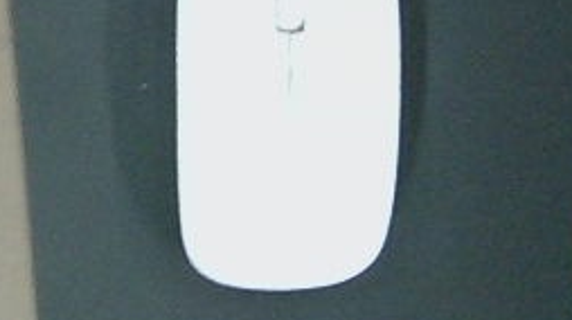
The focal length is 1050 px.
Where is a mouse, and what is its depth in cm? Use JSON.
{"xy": [287, 1], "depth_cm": 26.5}
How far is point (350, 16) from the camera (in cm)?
26.6
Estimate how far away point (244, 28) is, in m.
0.266
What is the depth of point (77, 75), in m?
0.292
